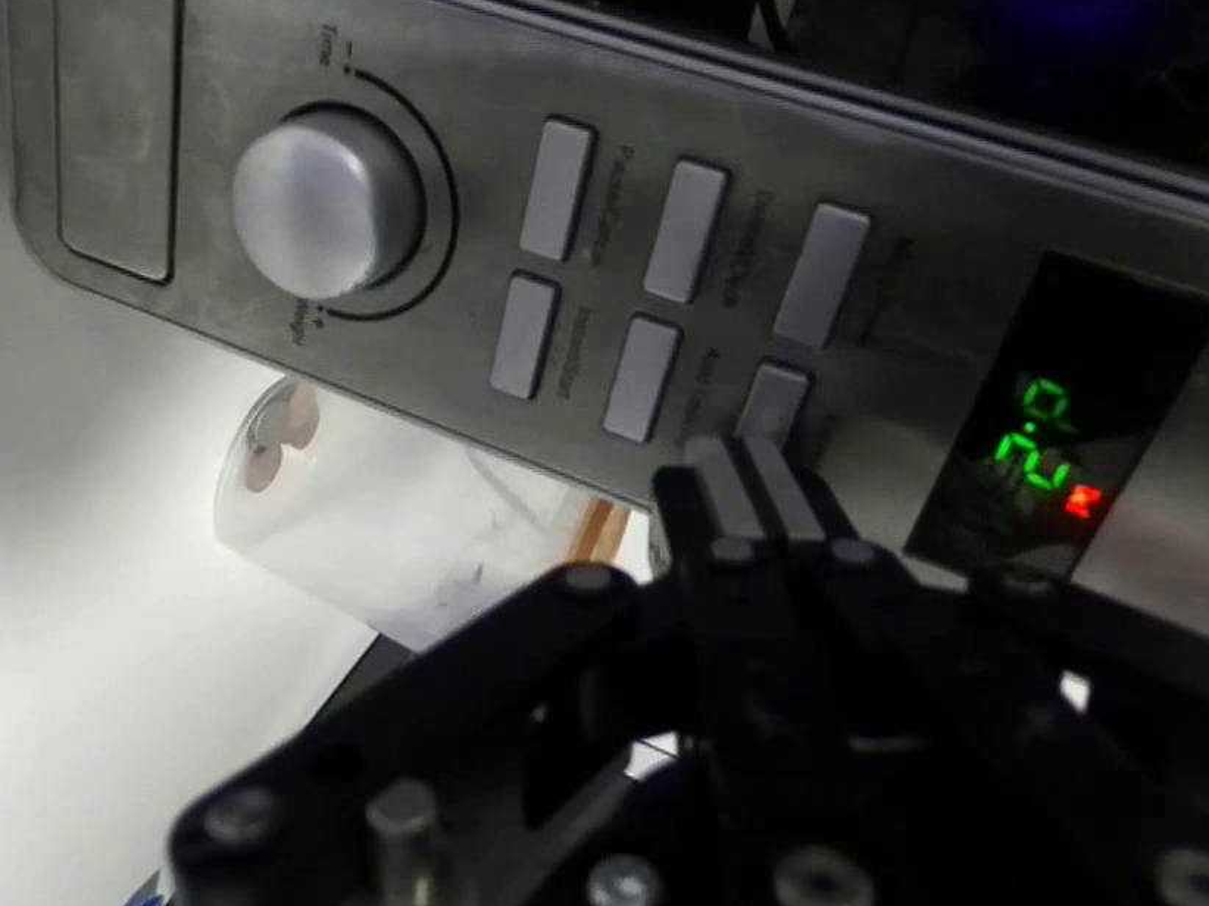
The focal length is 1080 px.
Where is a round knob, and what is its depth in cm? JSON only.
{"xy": [324, 203], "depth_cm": 18.4}
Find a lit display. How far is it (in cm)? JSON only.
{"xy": [1059, 421], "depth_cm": 16.4}
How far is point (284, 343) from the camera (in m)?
0.217
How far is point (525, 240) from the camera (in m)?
0.184
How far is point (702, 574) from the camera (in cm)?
12.2
